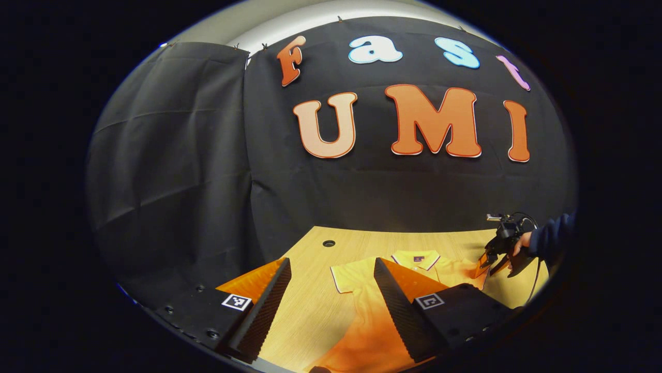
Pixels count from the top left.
### Please tell me whether point (374, 70) or point (335, 222) is farther from the camera. Tell me briefly.
Point (335, 222), by depth.

### Distance of point (335, 127) from the lens? Give it in inches. A rough figure will do. Answer in a sentence.
That's 25 inches.

### Point (301, 135) and point (409, 273): which of them is farther from the lens? Answer in a sentence.
Point (301, 135) is more distant.

### How far from the camera would you say point (440, 106) is? Give it in inches. A rough figure will do. Answer in a sentence.
The camera is 17 inches from point (440, 106).

### Depth reading at point (293, 152)? Give it in inches. A rough figure will do. Answer in a sentence.
Point (293, 152) sits about 30 inches away.

### From point (301, 135), how far is point (409, 273)? Give it in inches. A rough figure will do. Answer in a sentence.
It comes to 29 inches.

### For the log: distance between point (335, 127) and point (374, 70)? Give it in inches. A rough figure will do. Tell me briefly.
Close to 14 inches.

